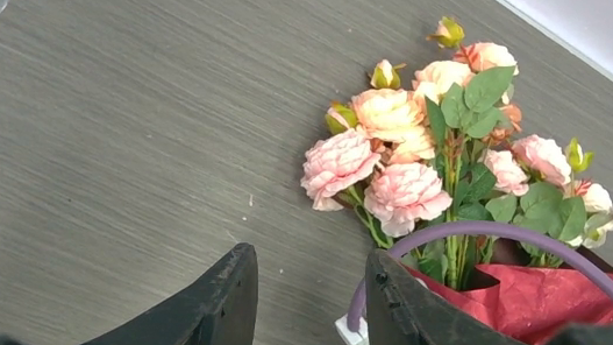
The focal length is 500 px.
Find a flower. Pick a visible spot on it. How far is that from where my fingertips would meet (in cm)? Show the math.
Where the fingertips would meet: pixel (309, 256), depth ≈ 14.9 cm
Flower: pixel (408, 197), depth ≈ 42.1 cm
Forward = object depth − fingertip depth = 42.1 − 14.9 = 27.2 cm
Right of the fingertips ≈ 7.9 cm
Down from the fingertips ≈ -1.6 cm
Distance = √(forward² + right² + down²) = √(27.2² + 7.9² + (-1.6)²) = 28.4 cm
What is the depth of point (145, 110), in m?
0.422
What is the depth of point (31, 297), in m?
0.361
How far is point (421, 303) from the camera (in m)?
0.096
